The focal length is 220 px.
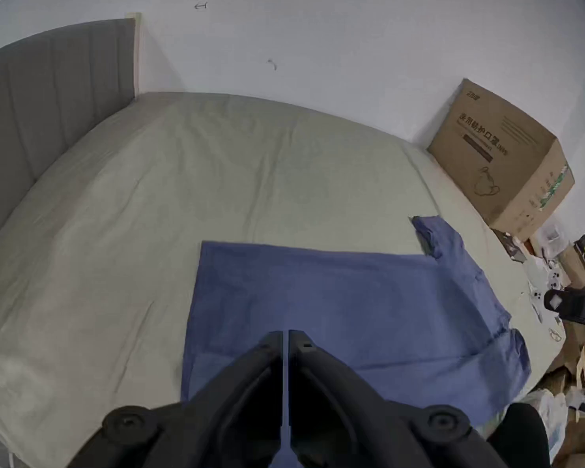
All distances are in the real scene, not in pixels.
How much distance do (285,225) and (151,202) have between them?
0.238 meters

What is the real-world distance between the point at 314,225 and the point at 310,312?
0.166 metres

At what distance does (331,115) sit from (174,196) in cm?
86.8

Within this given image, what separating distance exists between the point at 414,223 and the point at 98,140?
0.855 metres

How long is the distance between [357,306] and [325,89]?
93.8cm

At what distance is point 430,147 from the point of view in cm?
109.0

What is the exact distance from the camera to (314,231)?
1.270ft

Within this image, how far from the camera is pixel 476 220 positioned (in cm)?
67.6

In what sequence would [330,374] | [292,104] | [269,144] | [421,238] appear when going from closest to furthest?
[330,374] → [421,238] → [269,144] → [292,104]

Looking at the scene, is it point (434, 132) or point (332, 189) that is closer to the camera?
point (332, 189)

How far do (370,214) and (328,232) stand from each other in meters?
0.135

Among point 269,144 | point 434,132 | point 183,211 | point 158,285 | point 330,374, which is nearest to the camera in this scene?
point 330,374

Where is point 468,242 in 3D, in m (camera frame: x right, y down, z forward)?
(0.527, 0.020, 0.539)

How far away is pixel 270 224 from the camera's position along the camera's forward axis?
37.0 cm

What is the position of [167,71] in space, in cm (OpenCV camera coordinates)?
(-53.2, -71.2, 70.5)

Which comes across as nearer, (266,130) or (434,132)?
(266,130)

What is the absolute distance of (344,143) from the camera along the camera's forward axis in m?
0.712

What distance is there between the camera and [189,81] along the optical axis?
765 millimetres

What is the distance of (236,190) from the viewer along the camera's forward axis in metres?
0.406

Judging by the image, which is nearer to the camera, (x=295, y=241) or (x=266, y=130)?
(x=295, y=241)

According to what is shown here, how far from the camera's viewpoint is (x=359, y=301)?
0.315 m

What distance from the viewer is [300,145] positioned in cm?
61.1

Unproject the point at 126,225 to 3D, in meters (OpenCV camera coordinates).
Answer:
(-0.262, -0.016, 0.292)
